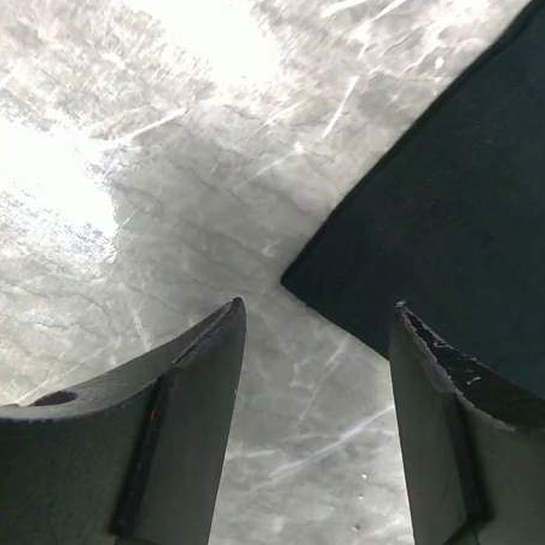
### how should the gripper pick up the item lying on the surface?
Pinch it gently near its exposed corner and lift slowly so the fabric doesn't slip or bunch up.

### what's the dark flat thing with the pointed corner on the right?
It looks like a piece of dark fabric, maybe a folded cloth or garment.

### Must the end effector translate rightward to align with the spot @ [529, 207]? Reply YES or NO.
YES

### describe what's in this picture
Two dark gripper fingers reach over a shiny, marbled grey surface, with the corner of a dark piece of fabric lying at the right.

